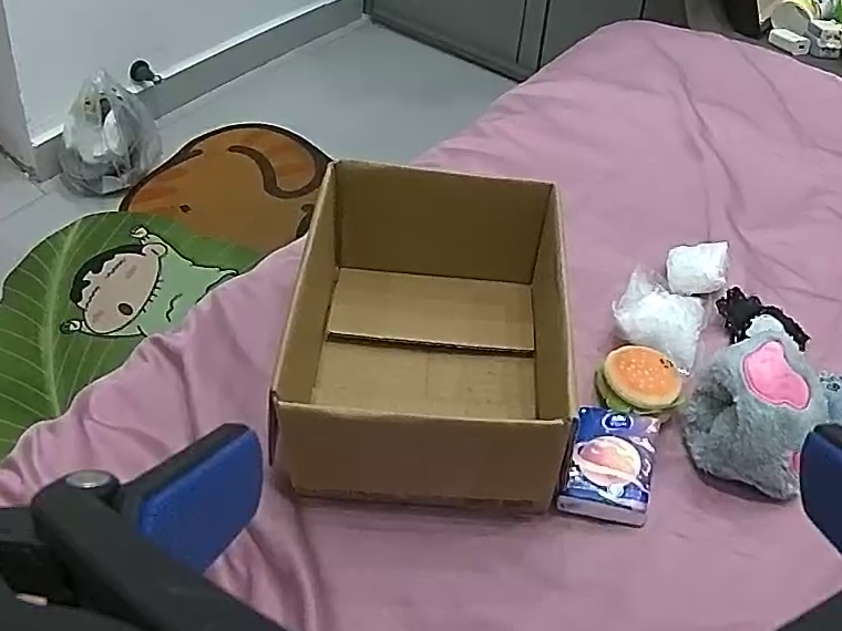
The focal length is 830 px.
After turning this image 90 degrees to the right, is the tissue pack in the top or bottom half?
bottom
Assuming x increases rightward, does the burger toy have a smaller x-coordinate than the image's centre pixel?
no
